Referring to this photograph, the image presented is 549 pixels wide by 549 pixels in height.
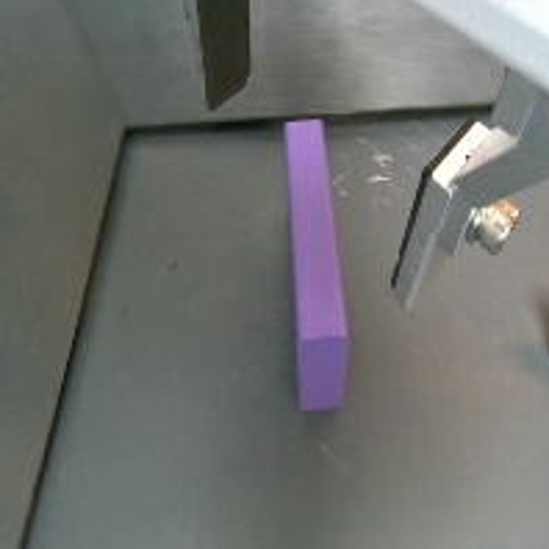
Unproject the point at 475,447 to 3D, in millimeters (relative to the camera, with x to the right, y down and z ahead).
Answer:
(93, 60, 200)

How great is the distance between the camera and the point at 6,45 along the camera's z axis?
0.253 metres

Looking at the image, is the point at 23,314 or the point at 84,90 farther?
the point at 84,90

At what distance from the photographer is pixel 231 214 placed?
274 millimetres

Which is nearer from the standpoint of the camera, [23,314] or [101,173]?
[23,314]

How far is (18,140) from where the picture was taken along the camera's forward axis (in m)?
0.241

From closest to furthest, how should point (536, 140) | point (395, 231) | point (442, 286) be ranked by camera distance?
point (536, 140)
point (442, 286)
point (395, 231)

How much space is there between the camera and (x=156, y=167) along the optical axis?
0.298m

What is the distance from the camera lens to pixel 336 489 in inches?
7.70

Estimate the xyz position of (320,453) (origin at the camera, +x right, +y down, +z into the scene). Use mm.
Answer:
(21, 62, 203)

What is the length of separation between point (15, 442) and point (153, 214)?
12.5 centimetres

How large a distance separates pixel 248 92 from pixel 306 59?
0.044 metres

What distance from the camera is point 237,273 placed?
0.254 m

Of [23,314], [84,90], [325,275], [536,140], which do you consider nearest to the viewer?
[536,140]

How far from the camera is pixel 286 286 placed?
0.810ft

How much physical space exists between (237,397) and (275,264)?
0.065 m

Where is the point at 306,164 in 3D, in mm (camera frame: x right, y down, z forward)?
(16, -41, 215)

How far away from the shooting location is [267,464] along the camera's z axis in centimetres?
20.3

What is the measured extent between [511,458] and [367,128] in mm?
181

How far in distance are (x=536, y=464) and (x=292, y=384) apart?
0.114 metres

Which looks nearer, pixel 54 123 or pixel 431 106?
pixel 54 123

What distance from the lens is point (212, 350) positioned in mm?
231

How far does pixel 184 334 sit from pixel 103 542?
0.082 m
